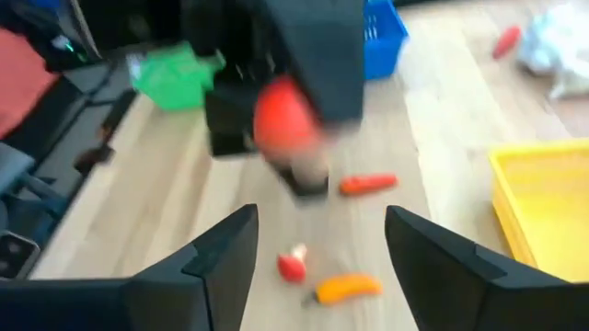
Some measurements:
From the tips of the fingers, how far is it to the yellow tray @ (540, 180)? Reply in plain English.
Answer:
The separation between the fingertips and the yellow tray measures 0.223 metres.
